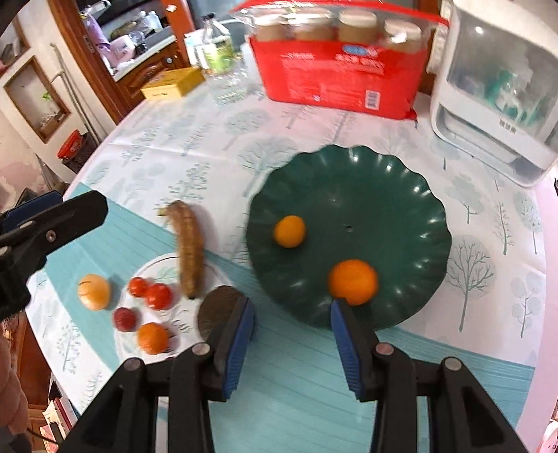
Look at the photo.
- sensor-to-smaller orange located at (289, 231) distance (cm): 25.7
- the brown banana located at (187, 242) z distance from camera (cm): 26.9
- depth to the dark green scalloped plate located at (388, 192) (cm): 28.5
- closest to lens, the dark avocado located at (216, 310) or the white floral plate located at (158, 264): dark avocado
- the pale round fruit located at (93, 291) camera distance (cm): 24.7
